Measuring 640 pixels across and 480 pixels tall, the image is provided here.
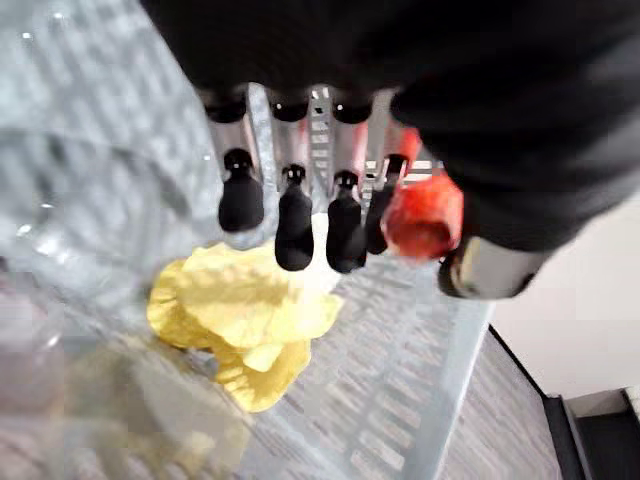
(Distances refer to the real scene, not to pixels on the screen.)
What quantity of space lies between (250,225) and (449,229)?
76mm

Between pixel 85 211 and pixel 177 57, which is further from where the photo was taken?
pixel 85 211

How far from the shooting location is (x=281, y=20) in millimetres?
63

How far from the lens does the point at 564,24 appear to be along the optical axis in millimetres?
40

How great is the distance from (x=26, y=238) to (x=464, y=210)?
0.646 ft

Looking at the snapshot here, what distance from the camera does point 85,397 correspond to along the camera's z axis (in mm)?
131

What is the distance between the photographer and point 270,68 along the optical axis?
76 mm

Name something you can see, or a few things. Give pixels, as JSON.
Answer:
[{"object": "basket", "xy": [401, 399]}]

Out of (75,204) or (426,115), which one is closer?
(426,115)

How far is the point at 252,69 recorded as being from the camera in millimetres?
78

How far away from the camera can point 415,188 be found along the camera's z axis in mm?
117

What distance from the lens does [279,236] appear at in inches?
5.19

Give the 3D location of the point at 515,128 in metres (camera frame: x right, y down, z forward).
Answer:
(0.034, -0.022, 0.055)

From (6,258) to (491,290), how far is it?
0.208 metres

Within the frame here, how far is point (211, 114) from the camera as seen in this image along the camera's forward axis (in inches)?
3.94

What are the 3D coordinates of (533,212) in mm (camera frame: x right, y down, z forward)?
(46, -8, 67)

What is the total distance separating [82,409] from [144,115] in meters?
0.163

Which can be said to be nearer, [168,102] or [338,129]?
[338,129]
